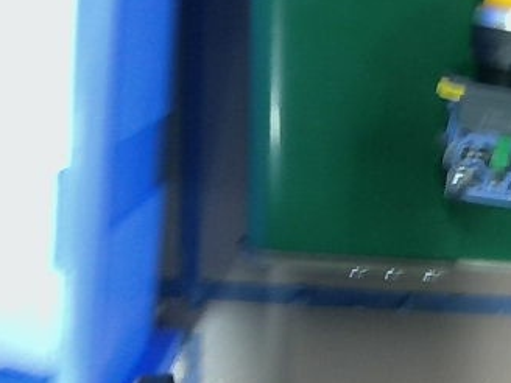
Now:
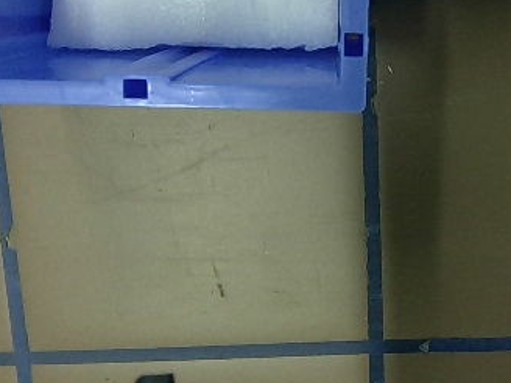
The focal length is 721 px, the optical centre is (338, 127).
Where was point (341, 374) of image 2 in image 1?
out of view
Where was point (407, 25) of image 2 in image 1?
[243, 338]
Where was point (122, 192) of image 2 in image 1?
out of view
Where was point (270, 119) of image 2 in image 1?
out of view
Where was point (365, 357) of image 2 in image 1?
out of view
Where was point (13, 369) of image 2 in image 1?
out of view
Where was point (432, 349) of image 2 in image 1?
out of view
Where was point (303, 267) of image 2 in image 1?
out of view
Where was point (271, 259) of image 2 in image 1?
out of view
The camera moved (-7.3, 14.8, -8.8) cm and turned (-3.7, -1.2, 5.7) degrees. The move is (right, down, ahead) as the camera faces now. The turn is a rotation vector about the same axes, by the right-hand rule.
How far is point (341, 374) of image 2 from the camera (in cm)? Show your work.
Same point in image 1: out of view, so can't triangulate
Estimated depth ≈ 49.5 cm
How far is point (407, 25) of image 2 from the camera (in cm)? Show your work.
Same point in image 1: (243, 338)
Lens distortion: small
Without the rotation = (243, 338) rotated by (3.7, 1.2, -5.7) degrees = (278, 295)
Shift in y = 295 − 25 = 270 px
Pixels from centre = 295 − 127 = 168 px
Depth = (focal length × move down − pixels from centre × move ahead) / shift = (721 × 14.8 − 168 × (-8.8)) / 270 = (10670.8 − (-1478.4)) / 270 = 12149.2 / 270 = 45.0 cm
